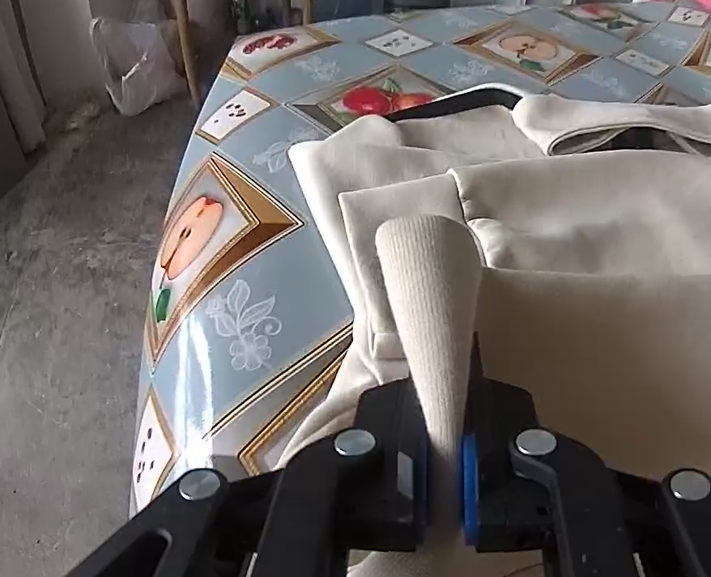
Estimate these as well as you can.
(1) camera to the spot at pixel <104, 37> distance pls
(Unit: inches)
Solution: 46.8
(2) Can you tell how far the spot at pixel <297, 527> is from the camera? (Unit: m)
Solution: 0.065
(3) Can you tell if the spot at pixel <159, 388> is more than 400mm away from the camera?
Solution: no
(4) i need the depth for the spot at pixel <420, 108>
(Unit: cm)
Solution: 36.6
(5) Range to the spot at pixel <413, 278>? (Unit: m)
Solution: 0.108
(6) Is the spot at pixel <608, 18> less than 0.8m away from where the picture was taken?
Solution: yes
